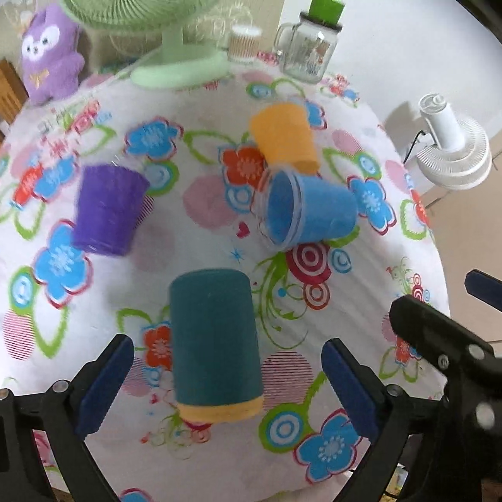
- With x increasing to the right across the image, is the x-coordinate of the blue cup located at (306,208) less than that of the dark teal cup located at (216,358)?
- no
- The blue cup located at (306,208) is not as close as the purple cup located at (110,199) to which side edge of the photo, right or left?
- left
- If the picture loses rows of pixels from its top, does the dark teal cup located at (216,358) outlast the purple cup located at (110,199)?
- yes
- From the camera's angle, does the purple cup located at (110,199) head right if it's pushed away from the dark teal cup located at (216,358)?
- no
